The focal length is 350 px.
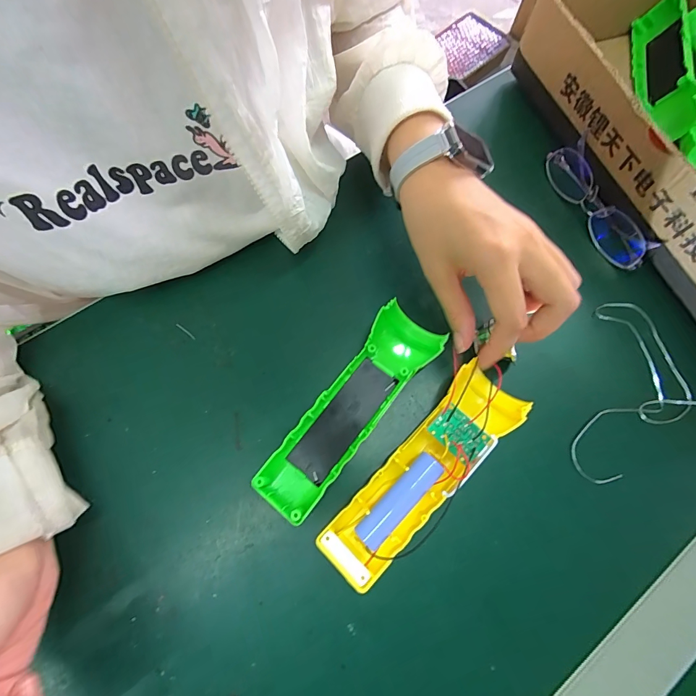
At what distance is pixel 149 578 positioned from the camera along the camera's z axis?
0.226m

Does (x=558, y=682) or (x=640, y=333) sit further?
(x=640, y=333)

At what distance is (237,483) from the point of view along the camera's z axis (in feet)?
0.799

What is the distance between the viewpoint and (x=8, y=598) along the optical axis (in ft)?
0.557

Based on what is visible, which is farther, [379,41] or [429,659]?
[379,41]

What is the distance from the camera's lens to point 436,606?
227 mm

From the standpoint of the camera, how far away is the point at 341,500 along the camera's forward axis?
24.7 cm

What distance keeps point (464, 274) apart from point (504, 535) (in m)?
0.178

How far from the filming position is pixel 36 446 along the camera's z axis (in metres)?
0.219

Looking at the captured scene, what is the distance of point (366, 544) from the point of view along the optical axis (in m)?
0.210

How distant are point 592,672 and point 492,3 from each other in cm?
218.0

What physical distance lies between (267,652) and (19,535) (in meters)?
0.154

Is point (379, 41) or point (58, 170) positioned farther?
point (379, 41)

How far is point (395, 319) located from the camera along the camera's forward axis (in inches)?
10.72

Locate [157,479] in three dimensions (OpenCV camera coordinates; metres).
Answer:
(-0.130, 0.090, 0.243)

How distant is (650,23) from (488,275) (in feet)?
1.312

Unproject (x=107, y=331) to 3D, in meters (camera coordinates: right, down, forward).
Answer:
(-0.188, -0.013, 0.278)

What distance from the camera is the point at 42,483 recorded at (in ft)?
0.697

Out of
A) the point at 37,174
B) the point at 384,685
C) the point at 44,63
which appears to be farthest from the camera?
the point at 384,685

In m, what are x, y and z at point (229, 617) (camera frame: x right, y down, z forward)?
(-0.074, 0.167, 0.220)

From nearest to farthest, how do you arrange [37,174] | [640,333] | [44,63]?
[44,63] → [37,174] → [640,333]

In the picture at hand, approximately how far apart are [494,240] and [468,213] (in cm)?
2.5

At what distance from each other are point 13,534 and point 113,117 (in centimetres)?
22.4
